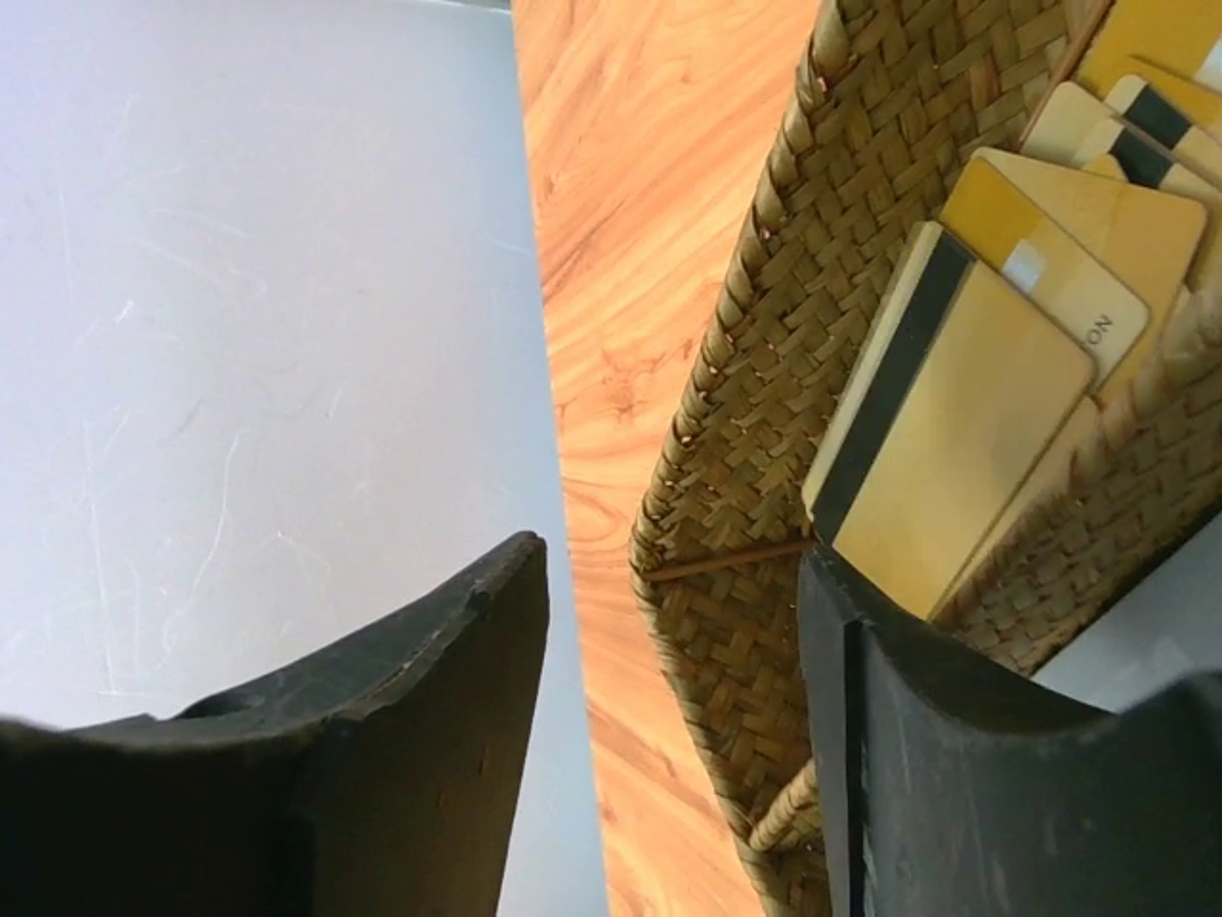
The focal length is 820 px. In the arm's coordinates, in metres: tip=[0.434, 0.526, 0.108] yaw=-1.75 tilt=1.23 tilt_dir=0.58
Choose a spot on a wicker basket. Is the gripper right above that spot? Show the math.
Wicker basket: pixel (741, 381)
Spot straight below the gripper: (950, 517)
Offset right in the image ≈ -0.032 m
Offset up in the image ≈ 0.029 m
Image right, in the arm's axes = (cos(yaw), sin(yaw)) = (cos(-1.75), sin(-1.75)) = (-0.178, -0.984)
Image up, in the arm's axes = (-sin(yaw), cos(yaw)) = (0.984, -0.178)
Move = offset right × image right + offset up × image up = -0.032 × (-0.178, -0.984) + 0.029 × (0.984, -0.178) = (0.034, 0.026) m
New position = tip + move = (0.434, 0.526) + (0.034, 0.026) = (0.468, 0.552) m
Length of the move = √(0.034² + 0.026²) = 0.043 m
Lined up (within 0.02 m)? 0.043 ≥ 0.02, so no
